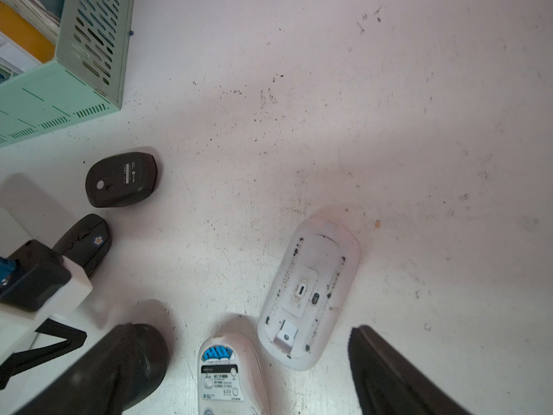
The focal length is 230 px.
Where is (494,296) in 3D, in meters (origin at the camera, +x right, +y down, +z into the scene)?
(0.151, 0.059, 0.186)

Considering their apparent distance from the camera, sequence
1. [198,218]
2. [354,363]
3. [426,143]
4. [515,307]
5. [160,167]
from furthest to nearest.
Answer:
[160,167] → [198,218] → [426,143] → [515,307] → [354,363]

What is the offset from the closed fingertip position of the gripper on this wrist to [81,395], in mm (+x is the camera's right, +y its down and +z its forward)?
(-44, 1, -34)

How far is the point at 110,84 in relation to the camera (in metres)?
0.30

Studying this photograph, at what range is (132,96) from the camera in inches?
12.35

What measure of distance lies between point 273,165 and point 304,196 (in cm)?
4.6

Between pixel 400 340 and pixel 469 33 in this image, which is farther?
pixel 469 33

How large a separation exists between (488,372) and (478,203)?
0.359 feet

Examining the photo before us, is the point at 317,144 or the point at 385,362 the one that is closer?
the point at 385,362

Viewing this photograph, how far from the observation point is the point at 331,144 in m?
0.23

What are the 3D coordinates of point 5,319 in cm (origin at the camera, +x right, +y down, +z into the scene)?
(-18.0, 7.0, 13.1)

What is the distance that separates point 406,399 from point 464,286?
6.00 inches

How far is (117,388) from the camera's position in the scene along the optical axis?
0.264 feet

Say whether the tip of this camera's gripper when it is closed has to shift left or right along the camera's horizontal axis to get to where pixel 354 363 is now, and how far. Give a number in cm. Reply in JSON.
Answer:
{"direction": "right", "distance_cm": 4.4}

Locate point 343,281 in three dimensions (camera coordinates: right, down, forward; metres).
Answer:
(0.049, 0.052, 0.183)

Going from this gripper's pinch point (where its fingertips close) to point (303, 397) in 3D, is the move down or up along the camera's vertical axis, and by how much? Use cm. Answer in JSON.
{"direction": "down", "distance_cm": 9.6}

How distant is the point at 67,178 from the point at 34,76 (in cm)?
12.8

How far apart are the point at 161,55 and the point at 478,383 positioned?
45.9 centimetres

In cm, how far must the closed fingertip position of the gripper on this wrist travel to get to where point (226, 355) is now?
11.7

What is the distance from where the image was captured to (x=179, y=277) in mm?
240

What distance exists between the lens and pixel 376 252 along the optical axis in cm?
20.7

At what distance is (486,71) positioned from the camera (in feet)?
0.72

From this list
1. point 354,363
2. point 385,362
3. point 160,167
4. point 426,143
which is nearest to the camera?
point 385,362

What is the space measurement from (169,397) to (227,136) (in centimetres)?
25.9

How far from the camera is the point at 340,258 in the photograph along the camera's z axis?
0.604ft

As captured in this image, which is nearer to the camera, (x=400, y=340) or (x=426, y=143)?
(x=400, y=340)

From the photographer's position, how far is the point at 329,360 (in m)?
0.20
